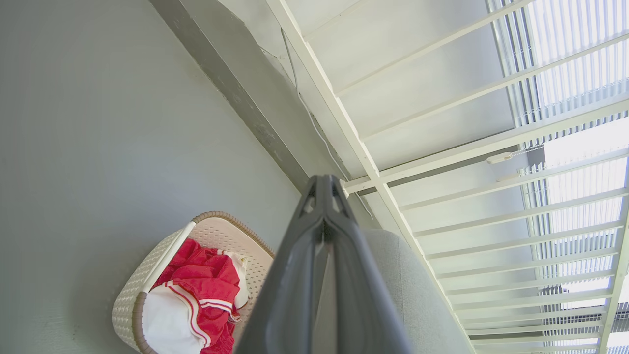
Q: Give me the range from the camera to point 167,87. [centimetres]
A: Roughly 55.4 cm.
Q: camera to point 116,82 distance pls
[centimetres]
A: 46.0 cm from the camera.
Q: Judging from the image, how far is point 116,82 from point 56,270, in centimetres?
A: The distance is about 34.7 cm.
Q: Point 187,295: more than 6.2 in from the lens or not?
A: yep
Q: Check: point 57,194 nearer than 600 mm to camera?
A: yep
